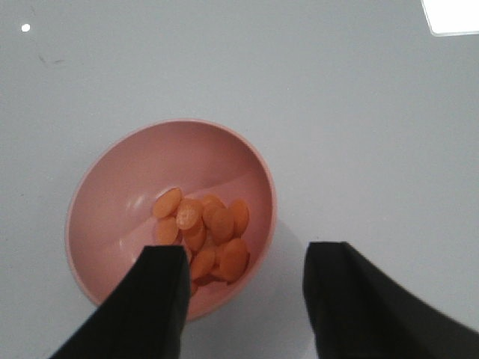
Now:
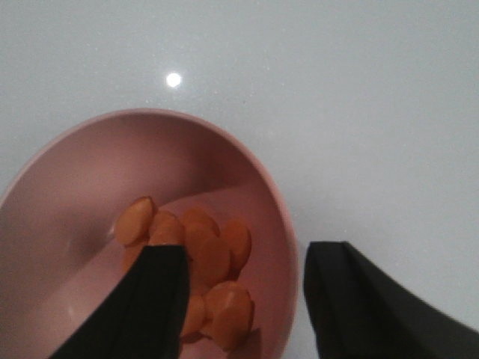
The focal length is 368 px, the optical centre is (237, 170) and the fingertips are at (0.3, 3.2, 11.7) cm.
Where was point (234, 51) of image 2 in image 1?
[242, 98]
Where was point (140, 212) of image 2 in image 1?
[171, 197]
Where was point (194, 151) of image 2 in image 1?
[212, 151]
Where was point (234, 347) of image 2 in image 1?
[234, 279]
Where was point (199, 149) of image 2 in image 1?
[216, 150]
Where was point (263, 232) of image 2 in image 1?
[259, 208]
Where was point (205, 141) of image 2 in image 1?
[221, 142]
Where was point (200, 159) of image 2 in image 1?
[216, 158]
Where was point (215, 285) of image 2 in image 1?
[222, 243]
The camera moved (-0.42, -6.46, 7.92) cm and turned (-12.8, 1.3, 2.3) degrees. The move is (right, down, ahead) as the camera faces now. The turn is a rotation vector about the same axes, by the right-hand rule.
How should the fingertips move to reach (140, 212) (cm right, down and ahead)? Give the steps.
Same point in image 1: (171, 197)
Lens distortion: small
With the camera's turn undone = (171, 197) rotated by (12.8, -1.3, -2.3) degrees = (161, 117)
Disparity in y = 117 - 212 = -95 px
Pixels from centre = 117 - 170 = -53 px
Depth = (focal length · move down - pixels from centre · move ahead) / disparity = (368 · (-6.46) - (-53) · 7.92) / (-95) = (-2377.28 - (-419.76)) / (-95) = -1957.52 / (-95) = 20.6 cm
Right of the camera = (x - centre x) · depth / focal length = (140 - 237) · 20.6 / 368 = -5.4 cm
Down from the camera = (y - centre y) · depth / focal length = (212 - 170) · 20.6 / 368 = 2.4 cm
From the fingertips = (right, down, depth) - fingertips = (-5.4, 2.4, 20.6) - (0.3, 3.2, 11.7) = (-5.7, -0.8, 8.9) cm
Between the fingers? no
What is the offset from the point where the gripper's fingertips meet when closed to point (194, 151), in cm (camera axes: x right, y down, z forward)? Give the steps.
Same point in image 1: (212, 151)
Lens distortion: small
With the camera's turn undone = (212, 151) rotated by (12.8, -1.3, -2.3) degrees = (200, 67)
Disparity in y = 67 - 151 = -84 px
Pixels from centre = 67 - 170 = -103 px
Depth = (focal length · move down - pixels from centre · move ahead) / disparity = (368 · (-6.46) - (-103) · 7.92) / (-84) = (-2377.28 - (-815.76)) / (-84) = -1561.52 / (-84) = 18.6 cm
Right of the camera = (x - centre x) · depth / focal length = (194 - 237) · 18.6 / 368 = -2.2 cm
Down from the camera = (y - centre y) · depth / focal length = (151 - 170) · 18.6 / 368 = -1.0 cm
From the fingertips = (right, down, depth) - fingertips = (-2.2, -1.0, 18.6) - (0.3, 3.2, 11.7) = (-2.5, -4.2, 6.9) cm
Between the fingers? no
